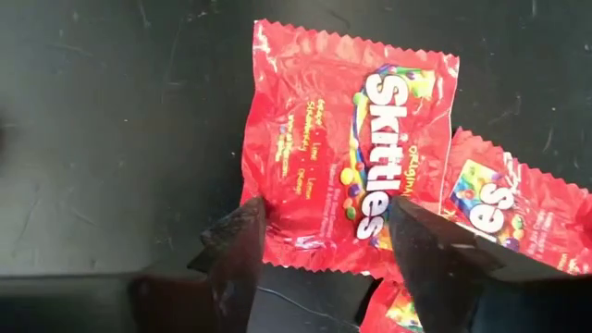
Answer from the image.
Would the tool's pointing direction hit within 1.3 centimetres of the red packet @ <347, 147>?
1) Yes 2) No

2)

